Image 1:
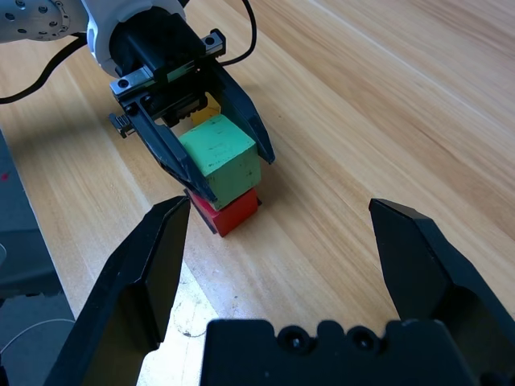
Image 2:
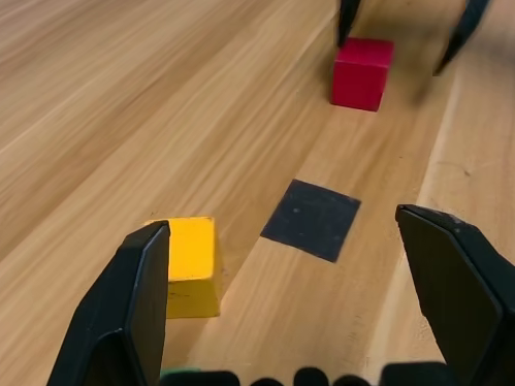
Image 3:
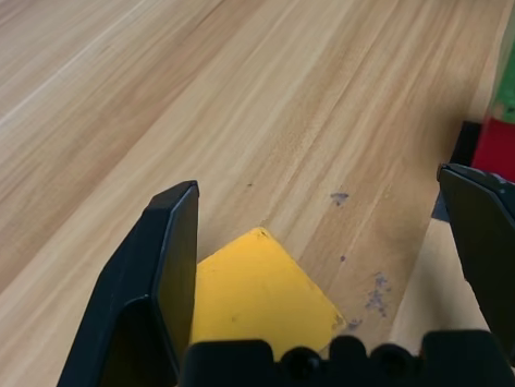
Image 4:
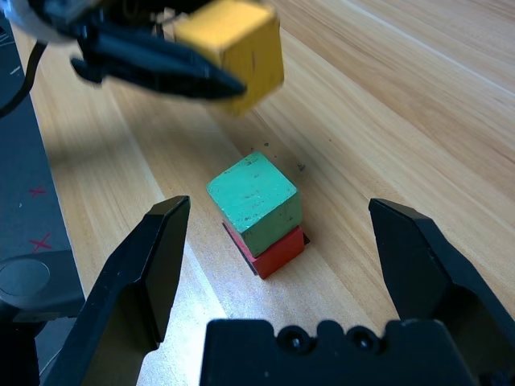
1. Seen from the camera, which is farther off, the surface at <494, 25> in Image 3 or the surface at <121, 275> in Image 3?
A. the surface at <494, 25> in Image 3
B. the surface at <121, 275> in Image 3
A. the surface at <494, 25> in Image 3
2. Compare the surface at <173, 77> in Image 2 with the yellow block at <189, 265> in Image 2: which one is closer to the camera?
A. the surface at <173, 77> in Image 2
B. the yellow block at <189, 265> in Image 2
B. the yellow block at <189, 265> in Image 2
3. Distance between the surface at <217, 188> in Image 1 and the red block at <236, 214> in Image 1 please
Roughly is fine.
2 inches
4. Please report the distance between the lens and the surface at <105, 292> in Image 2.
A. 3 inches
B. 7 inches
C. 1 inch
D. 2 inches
A. 3 inches
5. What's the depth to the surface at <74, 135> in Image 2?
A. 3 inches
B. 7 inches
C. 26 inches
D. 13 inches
D. 13 inches
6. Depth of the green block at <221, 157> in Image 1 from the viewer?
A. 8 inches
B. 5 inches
A. 8 inches
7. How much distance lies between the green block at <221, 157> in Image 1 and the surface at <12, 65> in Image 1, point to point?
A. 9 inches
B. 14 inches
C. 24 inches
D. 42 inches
B. 14 inches
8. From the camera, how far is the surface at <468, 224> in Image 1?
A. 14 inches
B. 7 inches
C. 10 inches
C. 10 inches
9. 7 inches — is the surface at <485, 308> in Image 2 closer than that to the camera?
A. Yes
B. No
A. Yes
